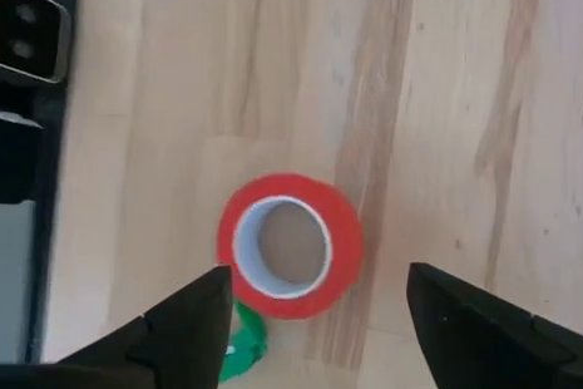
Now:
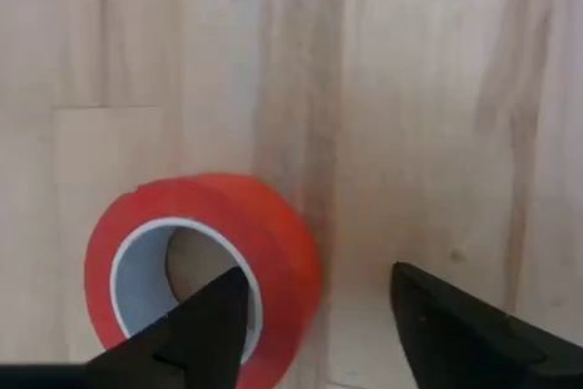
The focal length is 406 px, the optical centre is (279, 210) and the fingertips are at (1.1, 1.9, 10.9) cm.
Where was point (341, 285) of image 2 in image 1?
[382, 263]
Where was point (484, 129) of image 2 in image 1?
[479, 173]
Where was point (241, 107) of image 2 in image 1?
[331, 145]
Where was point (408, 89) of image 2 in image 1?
[434, 143]
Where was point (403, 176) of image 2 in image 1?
[428, 196]
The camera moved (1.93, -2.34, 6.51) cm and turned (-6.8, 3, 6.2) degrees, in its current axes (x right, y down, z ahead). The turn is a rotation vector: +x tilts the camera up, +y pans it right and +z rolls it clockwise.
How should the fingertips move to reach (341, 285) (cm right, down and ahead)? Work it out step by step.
Match in image 1: (382, 263)
Lens distortion: small
Without the rotation = (382, 263) rotated by (6.8, -3, -6.2) degrees = (361, 204)
Shift in y = 204 - 285 = -81 px
Pixels from centre = 204 - 210 = -6 px
Depth = (focal length × move down - pixels from centre × move ahead) / shift = (406 × (-2.34) - (-6) × 6.51) / (-81) = (-950.04 - (-39.06)) / (-81) = -910.98 / (-81) = 11.2 cm
Right of the camera = (x - centre x) × depth / focal length = (341 - 279) × 11.2 / 406 = 1.7 cm
Down from the camera = (y - centre y) × depth / focal length = (285 - 210) × 11.2 / 406 = 2.1 cm
Offset = (right, down, depth) - fingertips = (1.7, 2.1, 11.2) - (1.1, 1.9, 10.9) = (0.6, 0.2, 0.3) cm
Would closing now pinch that exact spot? yes
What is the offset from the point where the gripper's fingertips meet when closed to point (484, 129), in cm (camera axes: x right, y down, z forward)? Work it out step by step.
Match in image 1: (479, 173)
Lens distortion: small
Without the rotation = (479, 173) rotated by (6.8, -3, -6.2) degrees = (449, 105)
Shift in x = 449 - 484 = -35 px
Pixels from centre = 449 - 279 = 170 px
Depth = (focal length × move right - pixels from centre × move ahead) / shift = (406 × 1.93 - 170 × 6.51) / (-35) = (783.58 - 1106.7) / (-35) = -323.12 / (-35) = 9.2 cm
Right of the camera = (x - centre x) × depth / focal length = (484 - 279) × 9.2 / 406 = 4.6 cm
Down from the camera = (y - centre y) × depth / focal length = (129 - 210) × 9.2 / 406 = -1.8 cm
Offset = (right, down, depth) - fingertips = (4.6, -1.8, 9.2) - (1.1, 1.9, 10.9) = (3.5, -3.7, -1.7) cm
Would closing now pinch that exact spot? no
